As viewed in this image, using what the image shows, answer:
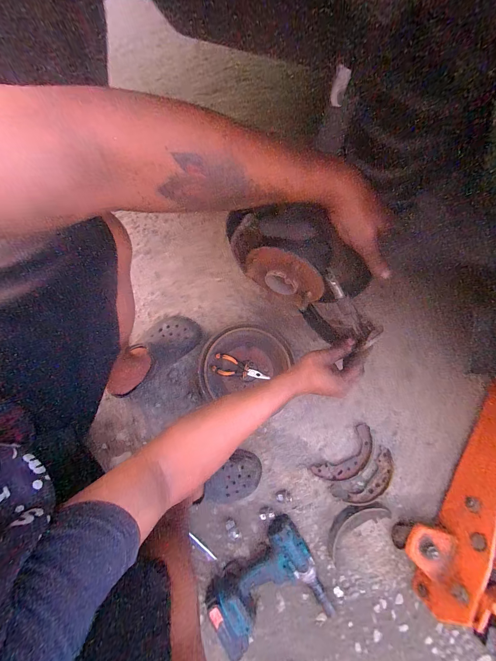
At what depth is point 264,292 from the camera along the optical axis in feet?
2.440

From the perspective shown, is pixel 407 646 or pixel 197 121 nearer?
pixel 197 121

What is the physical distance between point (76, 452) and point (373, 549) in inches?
26.74

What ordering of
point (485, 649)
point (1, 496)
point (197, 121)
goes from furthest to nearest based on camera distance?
point (485, 649)
point (1, 496)
point (197, 121)

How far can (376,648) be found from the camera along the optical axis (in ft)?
1.855

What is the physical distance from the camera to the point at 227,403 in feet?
1.244

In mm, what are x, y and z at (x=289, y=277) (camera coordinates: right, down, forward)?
(63, -81, 399)

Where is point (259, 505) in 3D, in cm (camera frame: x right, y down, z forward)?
(2.8, 42.2, 62.4)

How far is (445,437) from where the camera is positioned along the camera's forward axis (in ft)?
2.138

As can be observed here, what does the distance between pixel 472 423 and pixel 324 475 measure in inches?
15.37

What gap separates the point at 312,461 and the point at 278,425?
4.59 inches

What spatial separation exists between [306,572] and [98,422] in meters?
0.576

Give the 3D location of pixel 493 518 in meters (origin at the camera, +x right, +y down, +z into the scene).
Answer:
(0.483, 0.370, 0.509)

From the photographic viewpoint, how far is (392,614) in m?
0.586

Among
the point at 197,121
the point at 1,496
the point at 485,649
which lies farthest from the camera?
the point at 485,649

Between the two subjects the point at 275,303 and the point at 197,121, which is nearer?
the point at 197,121

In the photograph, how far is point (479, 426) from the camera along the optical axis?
2.046 ft

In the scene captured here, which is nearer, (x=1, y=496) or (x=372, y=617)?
(x=1, y=496)

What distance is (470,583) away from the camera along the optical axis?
0.472 meters

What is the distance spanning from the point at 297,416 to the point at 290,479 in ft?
0.488

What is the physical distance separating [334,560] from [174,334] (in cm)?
65.0

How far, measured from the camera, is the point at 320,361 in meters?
0.399

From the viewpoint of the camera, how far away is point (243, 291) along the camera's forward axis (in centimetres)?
74.5
